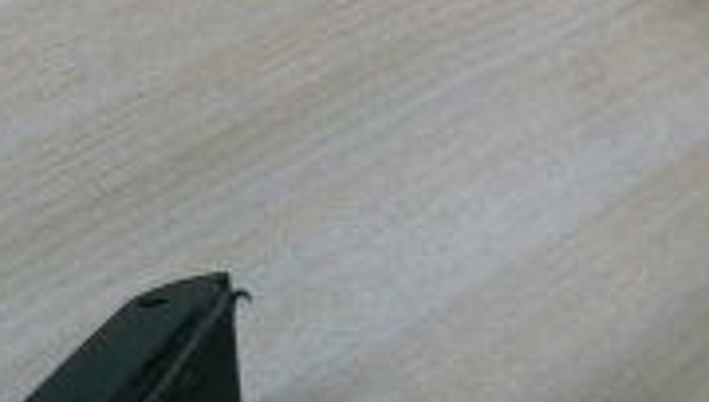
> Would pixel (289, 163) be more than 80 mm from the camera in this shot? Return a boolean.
True
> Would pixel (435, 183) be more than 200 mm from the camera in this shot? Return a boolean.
False
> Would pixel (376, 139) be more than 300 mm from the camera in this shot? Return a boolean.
False
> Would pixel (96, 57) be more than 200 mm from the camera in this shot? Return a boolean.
False
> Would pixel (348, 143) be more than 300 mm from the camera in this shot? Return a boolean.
False
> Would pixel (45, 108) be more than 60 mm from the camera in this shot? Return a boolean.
True
